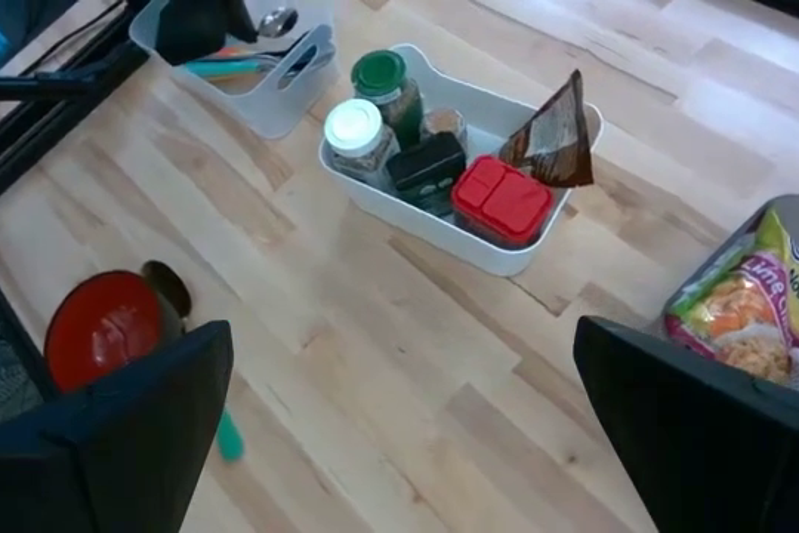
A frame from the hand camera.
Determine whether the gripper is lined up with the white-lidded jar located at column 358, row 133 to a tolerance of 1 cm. no
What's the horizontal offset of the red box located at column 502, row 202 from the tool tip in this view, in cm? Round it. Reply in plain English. The left/right displacement of the red box located at column 502, row 202 relative to the tool tip is 8 cm right.
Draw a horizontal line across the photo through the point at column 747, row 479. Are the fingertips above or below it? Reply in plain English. In the photo, the fingertips are above the point at column 747, row 479.
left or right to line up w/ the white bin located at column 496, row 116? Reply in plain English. From the hand's current position, the white bin located at column 496, row 116 is to the right.
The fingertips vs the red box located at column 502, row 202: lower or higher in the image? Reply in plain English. In the image, the fingertips appear lower than the red box located at column 502, row 202.
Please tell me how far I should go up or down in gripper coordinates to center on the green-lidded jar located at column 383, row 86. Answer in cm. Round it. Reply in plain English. For the arm to point straight at the green-lidded jar located at column 383, row 86, its up/down shift in the tool frame is 5 cm up.
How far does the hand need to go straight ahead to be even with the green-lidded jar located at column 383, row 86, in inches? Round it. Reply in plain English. The approach-axis offset between the TCP and the green-lidded jar located at column 383, row 86 is 12 in.
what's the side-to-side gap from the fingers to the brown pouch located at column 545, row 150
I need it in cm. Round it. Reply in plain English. The side offset from the fingertips to the brown pouch located at column 545, row 150 works out to 12 cm right.
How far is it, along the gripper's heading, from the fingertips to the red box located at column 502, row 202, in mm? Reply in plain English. Depth-wise, along the approach, the red box located at column 502, row 202 lies in front of the fingers by 240 mm.
